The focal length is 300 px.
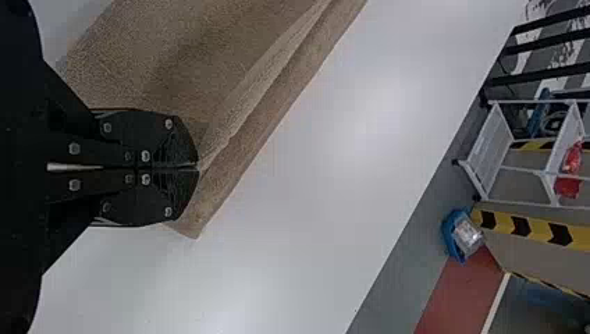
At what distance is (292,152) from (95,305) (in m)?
0.213

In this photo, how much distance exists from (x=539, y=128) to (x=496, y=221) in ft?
2.663

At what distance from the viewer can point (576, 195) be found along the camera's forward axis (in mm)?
1604

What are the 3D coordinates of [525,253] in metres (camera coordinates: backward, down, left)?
(-2.002, 0.591, -1.511)

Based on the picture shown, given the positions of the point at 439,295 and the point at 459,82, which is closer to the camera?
the point at 459,82

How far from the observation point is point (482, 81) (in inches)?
20.39

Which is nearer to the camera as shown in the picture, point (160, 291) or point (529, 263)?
point (160, 291)

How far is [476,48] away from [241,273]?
508 mm

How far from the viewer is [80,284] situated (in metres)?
0.225

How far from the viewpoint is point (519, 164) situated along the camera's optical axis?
2.061m

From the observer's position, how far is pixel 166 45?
9.69 inches

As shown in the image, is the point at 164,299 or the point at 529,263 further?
the point at 529,263

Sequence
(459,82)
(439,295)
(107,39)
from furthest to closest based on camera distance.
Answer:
(439,295), (459,82), (107,39)

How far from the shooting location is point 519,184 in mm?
1971

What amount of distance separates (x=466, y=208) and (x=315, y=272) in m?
2.070

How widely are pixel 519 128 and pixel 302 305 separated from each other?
2603 mm

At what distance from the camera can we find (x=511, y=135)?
2183 millimetres

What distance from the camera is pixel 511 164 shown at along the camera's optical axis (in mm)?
2094

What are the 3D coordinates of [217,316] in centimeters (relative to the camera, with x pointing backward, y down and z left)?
(-28.7, 14.4, 7.8)

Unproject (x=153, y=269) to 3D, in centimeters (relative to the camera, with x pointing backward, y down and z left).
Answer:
(-25.3, 8.7, 12.3)

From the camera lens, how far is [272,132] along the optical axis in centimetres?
30.0

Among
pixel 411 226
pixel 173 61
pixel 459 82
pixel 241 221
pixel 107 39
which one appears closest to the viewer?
pixel 107 39

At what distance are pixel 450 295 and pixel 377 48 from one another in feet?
7.163
